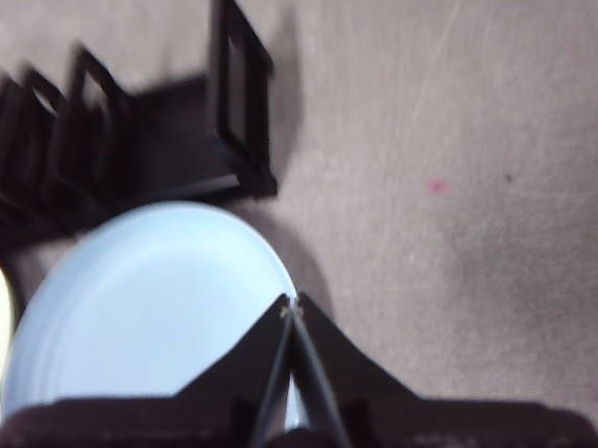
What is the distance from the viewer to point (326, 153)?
1.030ft

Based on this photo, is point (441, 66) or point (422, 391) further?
point (441, 66)

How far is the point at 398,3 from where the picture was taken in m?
0.340

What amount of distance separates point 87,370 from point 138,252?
8.1cm

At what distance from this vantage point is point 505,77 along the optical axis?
0.287 metres

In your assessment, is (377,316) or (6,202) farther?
(6,202)

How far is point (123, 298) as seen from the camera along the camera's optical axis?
320 millimetres

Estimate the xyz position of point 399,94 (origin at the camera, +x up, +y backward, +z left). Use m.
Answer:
(0.085, -0.310, -0.065)

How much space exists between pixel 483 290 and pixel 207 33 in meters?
0.306

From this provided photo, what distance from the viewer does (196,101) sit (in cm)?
36.5

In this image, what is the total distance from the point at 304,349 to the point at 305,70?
0.281 m

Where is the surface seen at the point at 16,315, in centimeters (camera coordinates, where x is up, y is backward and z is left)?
(-6.8, -35.2, 20.9)

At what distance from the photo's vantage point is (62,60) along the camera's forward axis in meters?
0.465

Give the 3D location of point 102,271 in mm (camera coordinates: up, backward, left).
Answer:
(-33, -328, 135)

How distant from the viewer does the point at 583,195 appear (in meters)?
0.248

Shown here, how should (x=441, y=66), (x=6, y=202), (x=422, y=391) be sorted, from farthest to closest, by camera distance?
1. (x=6, y=202)
2. (x=441, y=66)
3. (x=422, y=391)

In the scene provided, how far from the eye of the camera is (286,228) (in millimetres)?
304

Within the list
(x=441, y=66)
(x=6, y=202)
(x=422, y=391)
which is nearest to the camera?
(x=422, y=391)

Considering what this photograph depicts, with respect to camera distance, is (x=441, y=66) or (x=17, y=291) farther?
(x=17, y=291)

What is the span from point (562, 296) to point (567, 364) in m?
0.032

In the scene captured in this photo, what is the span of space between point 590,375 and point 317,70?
0.815 feet

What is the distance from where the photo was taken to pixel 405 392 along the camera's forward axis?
8.4cm

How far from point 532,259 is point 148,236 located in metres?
0.234
